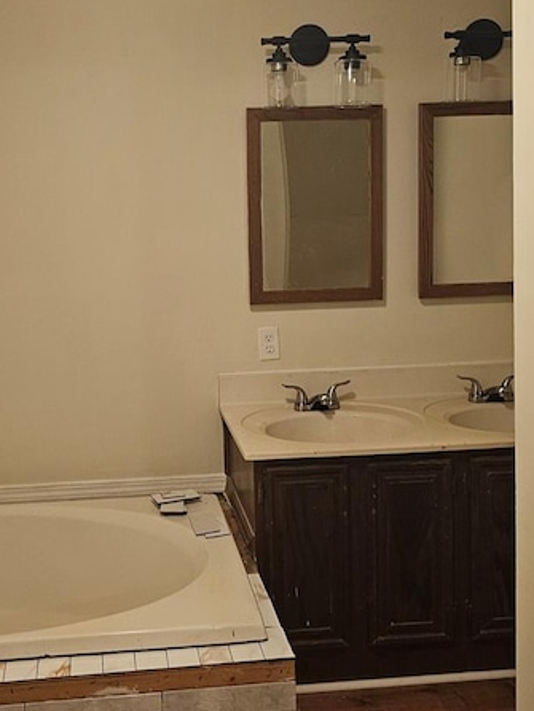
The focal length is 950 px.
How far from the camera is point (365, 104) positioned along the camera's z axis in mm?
3577

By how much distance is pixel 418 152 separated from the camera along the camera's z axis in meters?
3.65

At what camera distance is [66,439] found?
359cm

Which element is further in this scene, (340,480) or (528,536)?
(340,480)

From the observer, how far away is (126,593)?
3.37 meters

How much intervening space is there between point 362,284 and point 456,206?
0.47 m

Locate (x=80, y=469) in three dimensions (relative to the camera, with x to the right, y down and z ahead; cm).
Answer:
(-70, 43, 362)

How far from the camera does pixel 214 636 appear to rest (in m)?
2.62

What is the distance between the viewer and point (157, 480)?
366 cm

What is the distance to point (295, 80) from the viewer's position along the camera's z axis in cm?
353

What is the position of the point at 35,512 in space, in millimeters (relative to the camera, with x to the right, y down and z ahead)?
(-833, 561, 3460)

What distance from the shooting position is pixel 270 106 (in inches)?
139

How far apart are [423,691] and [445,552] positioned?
1.57 ft

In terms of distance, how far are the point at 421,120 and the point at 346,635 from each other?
1.87 m

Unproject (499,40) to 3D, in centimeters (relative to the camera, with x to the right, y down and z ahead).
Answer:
(89, -120, 361)

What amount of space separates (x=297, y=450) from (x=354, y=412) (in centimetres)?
53

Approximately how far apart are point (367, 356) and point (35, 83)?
163cm

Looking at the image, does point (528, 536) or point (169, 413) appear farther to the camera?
point (169, 413)

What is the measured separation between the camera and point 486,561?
3400 millimetres

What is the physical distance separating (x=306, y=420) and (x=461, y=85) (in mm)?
1402

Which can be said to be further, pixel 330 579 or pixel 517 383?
pixel 330 579
